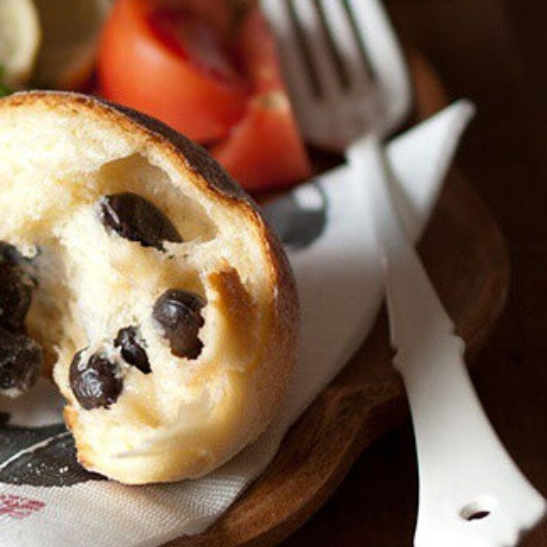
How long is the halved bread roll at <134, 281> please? 7.6 cm
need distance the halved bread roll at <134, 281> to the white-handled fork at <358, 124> 11.8 cm
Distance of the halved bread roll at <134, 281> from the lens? 42.0 cm
